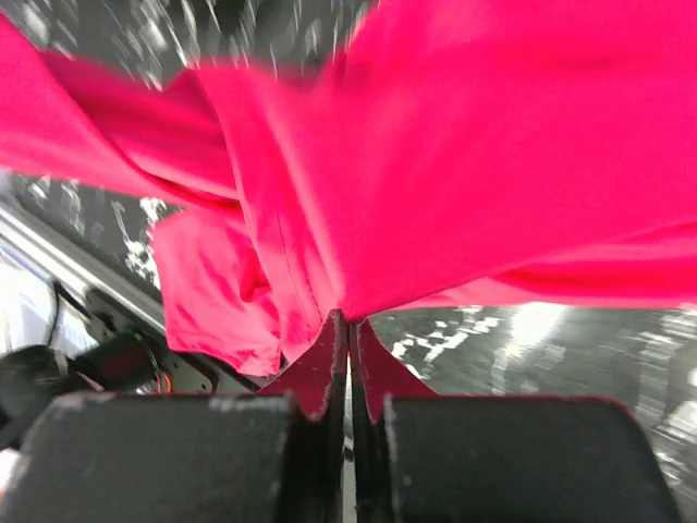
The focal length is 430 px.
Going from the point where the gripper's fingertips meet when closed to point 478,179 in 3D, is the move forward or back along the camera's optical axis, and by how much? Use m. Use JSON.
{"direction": "forward", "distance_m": 0.062}

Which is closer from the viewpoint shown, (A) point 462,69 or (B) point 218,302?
(A) point 462,69

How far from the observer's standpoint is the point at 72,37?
379 mm

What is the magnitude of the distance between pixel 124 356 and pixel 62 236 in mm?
176

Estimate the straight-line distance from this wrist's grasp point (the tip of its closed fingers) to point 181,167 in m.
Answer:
0.12

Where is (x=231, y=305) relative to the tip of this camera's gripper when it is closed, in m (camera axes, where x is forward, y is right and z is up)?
(0.205, -0.099, -0.013)

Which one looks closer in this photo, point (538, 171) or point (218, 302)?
point (538, 171)

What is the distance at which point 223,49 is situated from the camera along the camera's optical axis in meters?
0.31

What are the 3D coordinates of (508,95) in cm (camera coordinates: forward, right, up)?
(21.1, 7.7, 8.5)

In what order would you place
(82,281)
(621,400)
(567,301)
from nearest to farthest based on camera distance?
(567,301)
(621,400)
(82,281)

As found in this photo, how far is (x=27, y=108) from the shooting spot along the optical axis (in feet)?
0.64

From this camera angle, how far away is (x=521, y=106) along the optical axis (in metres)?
0.21

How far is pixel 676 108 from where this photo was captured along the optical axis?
0.621ft

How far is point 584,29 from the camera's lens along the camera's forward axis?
0.649ft

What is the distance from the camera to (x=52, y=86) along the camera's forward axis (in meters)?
0.19

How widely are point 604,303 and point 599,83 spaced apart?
0.362 feet

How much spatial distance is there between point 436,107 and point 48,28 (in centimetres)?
39.2

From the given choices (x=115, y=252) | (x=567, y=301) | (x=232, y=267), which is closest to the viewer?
(x=567, y=301)

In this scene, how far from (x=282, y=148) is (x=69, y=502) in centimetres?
19.7

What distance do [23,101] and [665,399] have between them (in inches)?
14.36

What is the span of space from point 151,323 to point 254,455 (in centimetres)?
47.6

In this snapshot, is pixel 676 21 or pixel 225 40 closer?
pixel 676 21

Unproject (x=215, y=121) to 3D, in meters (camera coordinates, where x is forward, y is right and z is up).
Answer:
(0.218, -0.071, 0.074)

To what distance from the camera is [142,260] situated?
1.417 ft

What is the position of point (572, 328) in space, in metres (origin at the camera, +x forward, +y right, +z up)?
(0.252, 0.131, -0.037)

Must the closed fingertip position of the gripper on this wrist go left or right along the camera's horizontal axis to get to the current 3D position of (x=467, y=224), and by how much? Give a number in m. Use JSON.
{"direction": "right", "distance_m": 0.058}

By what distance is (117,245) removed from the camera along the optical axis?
1.458ft
